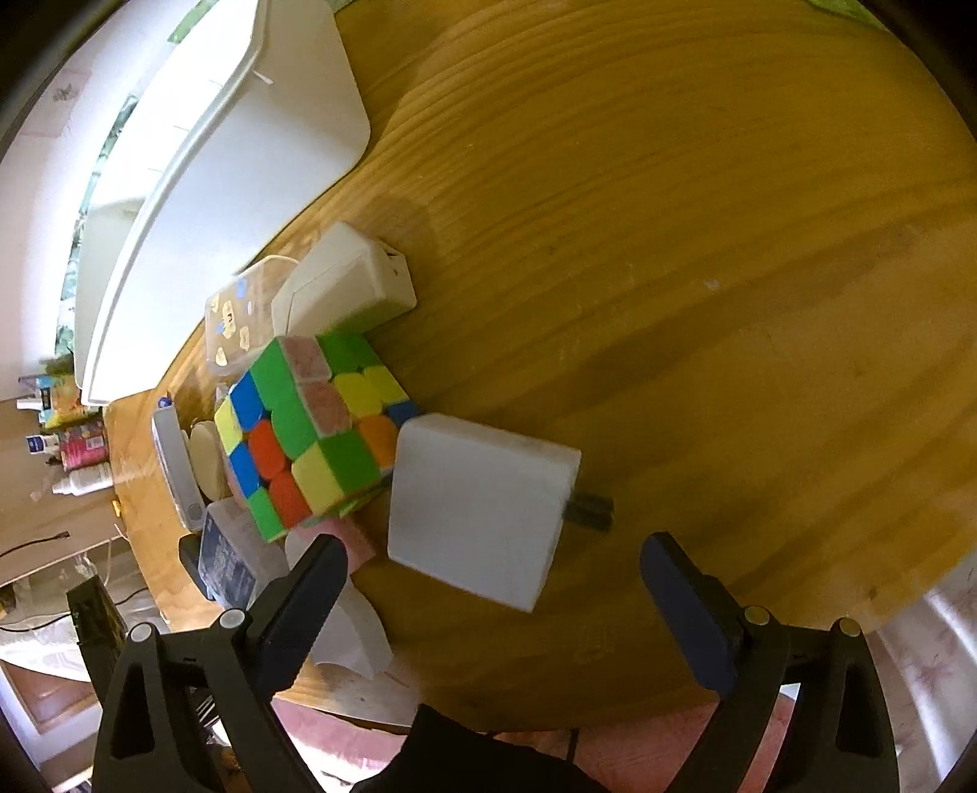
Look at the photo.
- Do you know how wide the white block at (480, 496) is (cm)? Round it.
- 6 cm
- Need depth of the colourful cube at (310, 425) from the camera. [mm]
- 111 mm
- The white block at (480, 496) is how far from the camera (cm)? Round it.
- 12 cm
